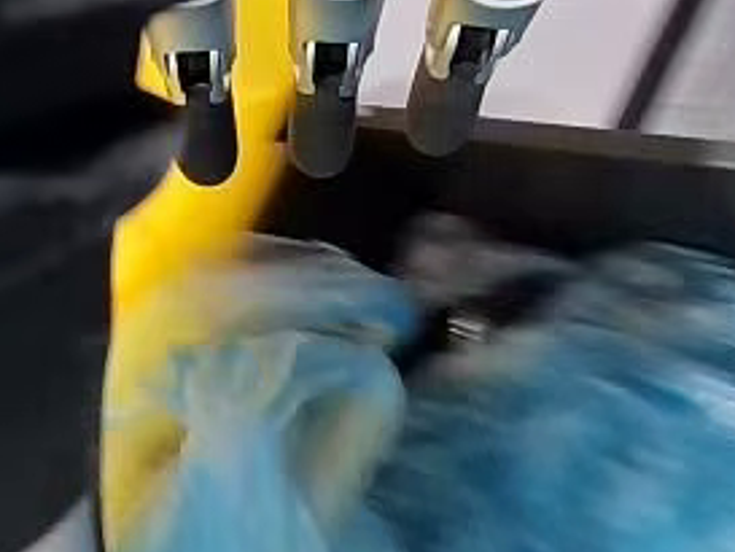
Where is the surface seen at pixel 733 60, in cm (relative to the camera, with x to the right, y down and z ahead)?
(30.6, -18.4, 71.3)

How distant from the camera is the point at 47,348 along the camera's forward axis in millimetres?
60

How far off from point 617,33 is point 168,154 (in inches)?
28.15

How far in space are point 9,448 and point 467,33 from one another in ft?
0.336

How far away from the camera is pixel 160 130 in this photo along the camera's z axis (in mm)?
61

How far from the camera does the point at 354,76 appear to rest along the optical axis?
153mm

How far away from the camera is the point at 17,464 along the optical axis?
0.212 feet

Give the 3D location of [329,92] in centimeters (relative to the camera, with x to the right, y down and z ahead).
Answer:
(-0.7, -3.5, 15.3)

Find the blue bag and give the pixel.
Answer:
(617, 442)

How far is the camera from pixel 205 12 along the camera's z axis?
12.7 cm

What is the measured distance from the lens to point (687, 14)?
75.3cm

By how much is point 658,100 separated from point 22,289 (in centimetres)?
76.2

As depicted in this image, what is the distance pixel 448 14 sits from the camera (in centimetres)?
13.5

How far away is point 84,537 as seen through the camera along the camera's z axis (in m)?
0.078
